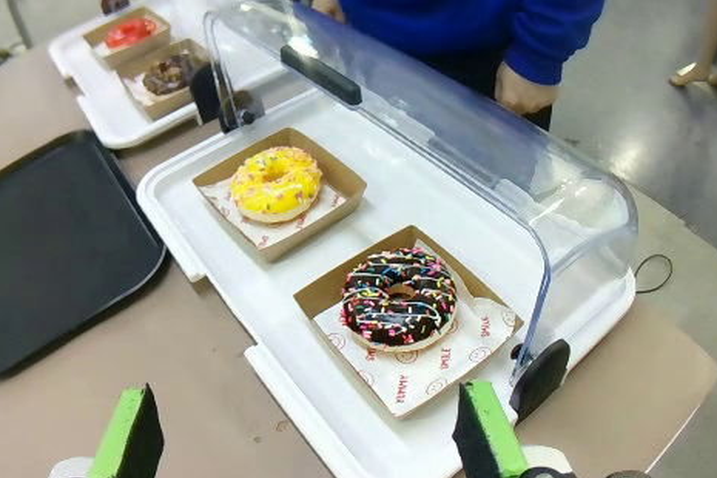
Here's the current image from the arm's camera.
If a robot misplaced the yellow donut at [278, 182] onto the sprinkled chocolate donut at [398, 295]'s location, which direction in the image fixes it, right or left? Left
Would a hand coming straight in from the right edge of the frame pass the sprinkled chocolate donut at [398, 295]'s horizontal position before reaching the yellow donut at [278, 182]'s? Yes
